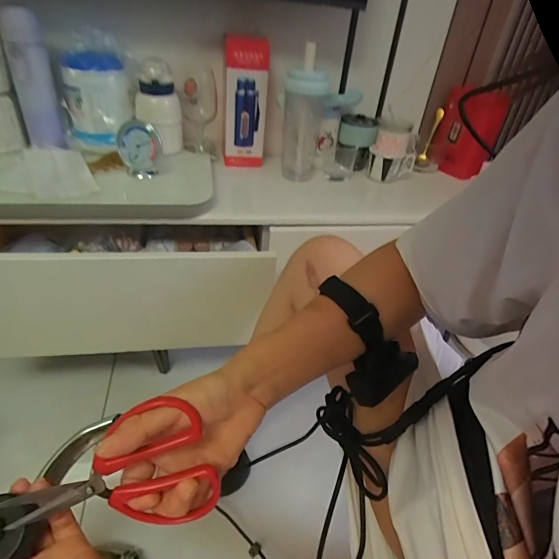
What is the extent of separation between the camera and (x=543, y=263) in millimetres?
237

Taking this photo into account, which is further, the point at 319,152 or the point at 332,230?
the point at 319,152

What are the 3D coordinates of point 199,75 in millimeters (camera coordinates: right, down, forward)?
(-172, -439, 845)

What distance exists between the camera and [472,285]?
289 millimetres

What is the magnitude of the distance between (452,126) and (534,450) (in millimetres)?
888

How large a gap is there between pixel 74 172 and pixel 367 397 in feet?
1.939

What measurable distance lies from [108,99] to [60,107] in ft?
0.277

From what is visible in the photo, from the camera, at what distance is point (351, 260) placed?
0.530m

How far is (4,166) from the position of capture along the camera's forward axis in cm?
67.5

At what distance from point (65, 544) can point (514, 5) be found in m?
1.216

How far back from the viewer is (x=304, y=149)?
2.811 feet

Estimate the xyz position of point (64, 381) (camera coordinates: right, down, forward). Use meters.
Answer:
(-0.458, 0.217, 0.838)

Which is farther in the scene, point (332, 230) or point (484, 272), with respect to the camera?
point (332, 230)

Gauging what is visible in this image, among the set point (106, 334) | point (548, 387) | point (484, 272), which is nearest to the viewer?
point (548, 387)

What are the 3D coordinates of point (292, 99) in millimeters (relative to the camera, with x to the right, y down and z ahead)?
(25, -350, 766)

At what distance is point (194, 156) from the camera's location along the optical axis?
84.9 cm

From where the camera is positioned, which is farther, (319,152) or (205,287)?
(319,152)

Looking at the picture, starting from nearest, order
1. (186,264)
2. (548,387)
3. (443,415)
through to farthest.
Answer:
(548,387) → (443,415) → (186,264)

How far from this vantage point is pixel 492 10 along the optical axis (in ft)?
2.924

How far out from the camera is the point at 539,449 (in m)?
0.233

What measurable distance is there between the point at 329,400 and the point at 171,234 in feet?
1.568

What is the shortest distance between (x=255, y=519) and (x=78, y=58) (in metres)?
0.825

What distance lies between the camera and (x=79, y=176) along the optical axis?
25.63 inches
